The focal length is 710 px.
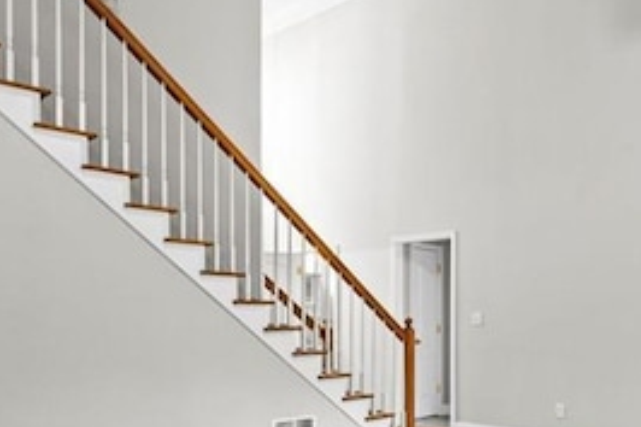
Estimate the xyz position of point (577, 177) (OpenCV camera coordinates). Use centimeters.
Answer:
(213, -30, 572)

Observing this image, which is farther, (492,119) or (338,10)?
(338,10)

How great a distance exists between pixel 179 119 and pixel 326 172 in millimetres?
2996

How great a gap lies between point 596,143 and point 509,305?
1.57 metres

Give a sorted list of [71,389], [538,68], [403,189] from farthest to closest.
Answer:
[403,189] → [538,68] → [71,389]

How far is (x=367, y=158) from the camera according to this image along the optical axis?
7741 mm

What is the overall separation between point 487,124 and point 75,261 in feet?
12.5

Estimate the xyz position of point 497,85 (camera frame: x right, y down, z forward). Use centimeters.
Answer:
(162, -114, 645)

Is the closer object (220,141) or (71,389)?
(71,389)

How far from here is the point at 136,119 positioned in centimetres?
549

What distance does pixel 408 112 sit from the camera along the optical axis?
289 inches

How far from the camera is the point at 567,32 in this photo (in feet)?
19.4

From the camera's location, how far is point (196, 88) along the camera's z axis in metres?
5.94

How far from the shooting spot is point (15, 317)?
397cm

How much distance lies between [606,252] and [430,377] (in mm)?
3010

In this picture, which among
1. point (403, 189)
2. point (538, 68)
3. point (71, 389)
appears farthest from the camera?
point (403, 189)

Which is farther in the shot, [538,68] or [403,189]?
[403,189]

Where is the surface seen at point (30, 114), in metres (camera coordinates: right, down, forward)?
(-1.47, -0.48, 4.14)

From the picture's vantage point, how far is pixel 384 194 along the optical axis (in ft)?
24.6

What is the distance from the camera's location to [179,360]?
14.8 feet

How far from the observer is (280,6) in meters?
8.83

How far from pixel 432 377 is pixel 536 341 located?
2.18 m

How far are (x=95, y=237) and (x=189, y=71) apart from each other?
2.06m
